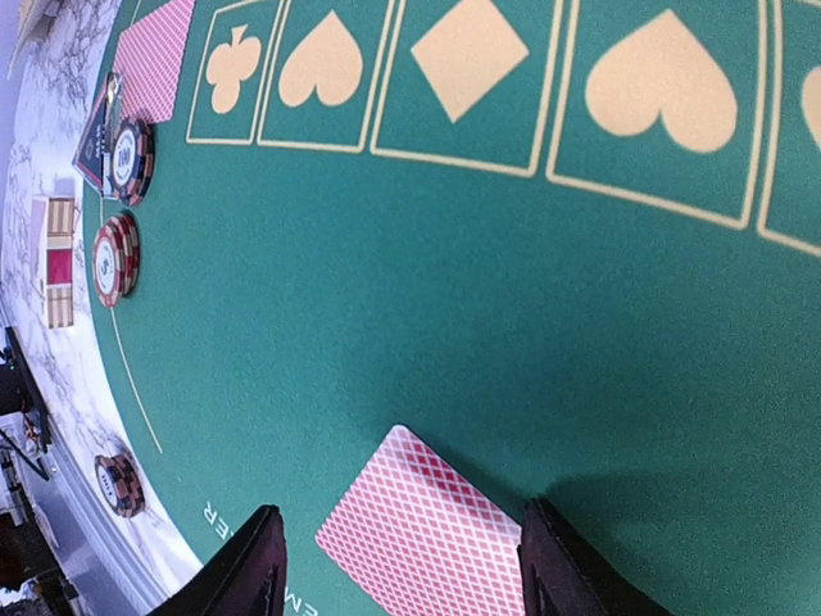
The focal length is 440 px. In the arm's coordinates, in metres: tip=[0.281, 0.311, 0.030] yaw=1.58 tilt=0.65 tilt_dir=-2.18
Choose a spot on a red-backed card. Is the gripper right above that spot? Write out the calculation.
Red-backed card: at (414, 533)
Spot straight below the gripper: (438, 497)
Gap right in the image ≈ -0.007 m
Gap up in the image ≈ -0.014 m
Image right, in the arm's axes = (cos(yaw), sin(yaw)) = (cos(1.58), sin(1.58)) = (-0.009, 1.000)
Image up, in the arm's axes = (-sin(yaw), cos(yaw)) = (-1.000, -0.009)
Move = gap right × image right + gap up × image up = -0.007 × (-0.009, 1.000) + (-0.014) × (-1.000, -0.009) = (0.014, -0.007) m
Goal = tip + move = (0.281, 0.311) + (0.014, -0.007) = (0.295, 0.304) m
Length of the move = √(0.014² + (-0.007)²) = 0.016 m
Lined up (within 0.02 m)? 0.016 < 0.02, so yes
